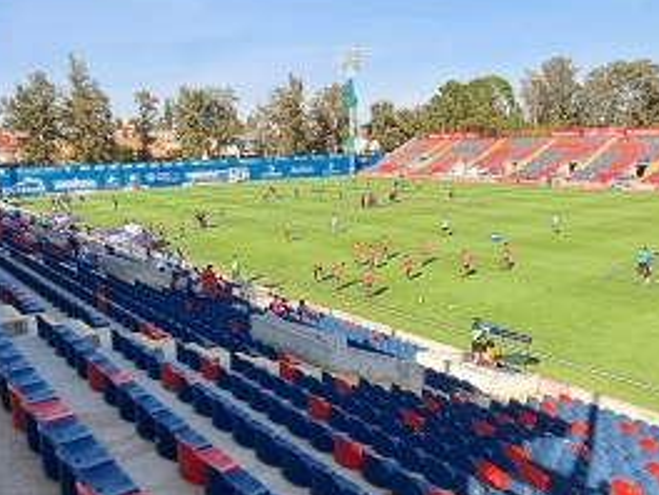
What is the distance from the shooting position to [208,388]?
11.0 m

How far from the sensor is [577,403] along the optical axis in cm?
1431

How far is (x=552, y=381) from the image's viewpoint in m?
16.5

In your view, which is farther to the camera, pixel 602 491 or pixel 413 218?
pixel 413 218

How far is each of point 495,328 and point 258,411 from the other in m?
11.2

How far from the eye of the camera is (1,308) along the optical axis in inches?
559

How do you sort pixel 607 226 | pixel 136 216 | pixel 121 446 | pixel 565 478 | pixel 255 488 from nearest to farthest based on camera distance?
pixel 255 488, pixel 121 446, pixel 565 478, pixel 607 226, pixel 136 216

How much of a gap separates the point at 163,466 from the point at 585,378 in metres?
12.9

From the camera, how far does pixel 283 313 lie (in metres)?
20.9

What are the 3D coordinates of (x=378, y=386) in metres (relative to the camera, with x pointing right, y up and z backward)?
(1.23, -3.48, -15.60)

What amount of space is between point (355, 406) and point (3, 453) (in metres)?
5.98

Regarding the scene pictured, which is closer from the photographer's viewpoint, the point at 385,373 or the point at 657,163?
the point at 385,373

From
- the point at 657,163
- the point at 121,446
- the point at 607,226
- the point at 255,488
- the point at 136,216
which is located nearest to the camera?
the point at 255,488

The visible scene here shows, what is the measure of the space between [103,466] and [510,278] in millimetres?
23255

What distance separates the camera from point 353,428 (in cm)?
1023

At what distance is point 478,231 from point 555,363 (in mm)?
22003

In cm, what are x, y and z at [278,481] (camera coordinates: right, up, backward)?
(-63, -296, -785)

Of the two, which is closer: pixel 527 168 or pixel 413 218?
pixel 413 218

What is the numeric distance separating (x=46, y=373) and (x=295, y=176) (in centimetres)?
7057

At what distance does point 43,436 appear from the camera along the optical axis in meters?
6.89

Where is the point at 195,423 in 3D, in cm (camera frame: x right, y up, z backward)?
(-197, -266, -948)

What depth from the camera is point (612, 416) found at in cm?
1357

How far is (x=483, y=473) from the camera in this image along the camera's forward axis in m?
9.00
